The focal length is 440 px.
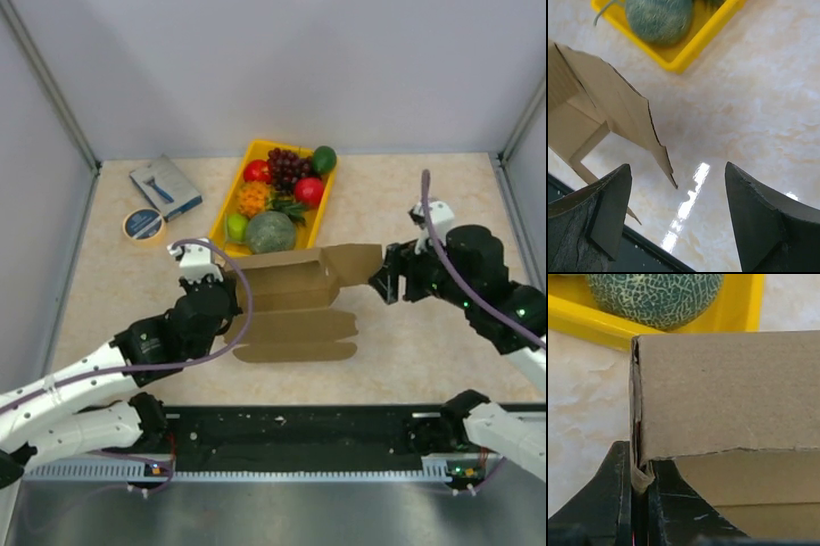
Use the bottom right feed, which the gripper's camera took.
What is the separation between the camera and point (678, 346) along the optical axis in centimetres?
12.7

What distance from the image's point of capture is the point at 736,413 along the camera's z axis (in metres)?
0.108

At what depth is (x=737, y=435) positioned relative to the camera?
0.337ft

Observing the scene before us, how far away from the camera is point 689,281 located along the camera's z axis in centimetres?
31.9

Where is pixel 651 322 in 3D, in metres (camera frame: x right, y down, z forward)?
(-0.026, -0.068, 0.341)

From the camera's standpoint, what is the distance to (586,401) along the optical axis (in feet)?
1.215

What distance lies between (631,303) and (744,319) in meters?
0.107

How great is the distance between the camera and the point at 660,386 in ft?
0.374

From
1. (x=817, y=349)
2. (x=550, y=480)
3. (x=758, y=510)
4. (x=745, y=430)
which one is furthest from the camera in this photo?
(x=550, y=480)

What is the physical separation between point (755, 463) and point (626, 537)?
0.106 meters

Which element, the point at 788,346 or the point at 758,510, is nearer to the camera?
the point at 788,346

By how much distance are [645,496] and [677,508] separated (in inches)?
0.56

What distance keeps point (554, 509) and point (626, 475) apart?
249mm

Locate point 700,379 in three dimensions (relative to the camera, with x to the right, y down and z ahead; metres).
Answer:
(0.004, -0.008, 0.116)

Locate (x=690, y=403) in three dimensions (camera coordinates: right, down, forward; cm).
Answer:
(0.1, -0.2, 11.0)

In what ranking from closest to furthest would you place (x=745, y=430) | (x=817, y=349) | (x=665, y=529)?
(x=665, y=529)
(x=745, y=430)
(x=817, y=349)

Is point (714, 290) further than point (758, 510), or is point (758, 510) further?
point (714, 290)

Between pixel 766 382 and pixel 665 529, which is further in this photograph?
pixel 766 382

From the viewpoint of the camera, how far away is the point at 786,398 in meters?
0.112

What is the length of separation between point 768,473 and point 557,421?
22.6 cm

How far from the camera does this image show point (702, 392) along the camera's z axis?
0.113 meters

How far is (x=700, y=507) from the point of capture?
0.297ft

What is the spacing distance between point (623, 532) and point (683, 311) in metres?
0.279
